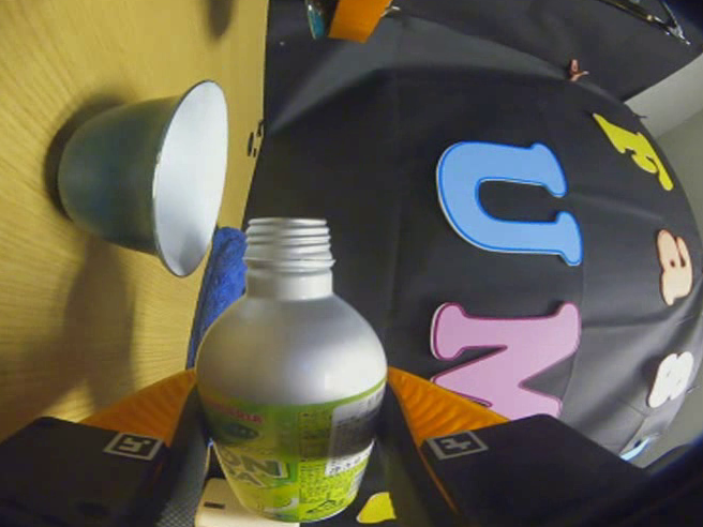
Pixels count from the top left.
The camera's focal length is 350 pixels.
Seen from the camera, point (386, 88) lies at a depth of 55.4 cm.
Seen from the camera, point (543, 340) lies at a depth of 53.8 cm.
Seen from the camera, point (367, 231) lies at a depth of 58.9 cm.
Seen from the camera, point (305, 470) lies at a depth of 10.5 cm.
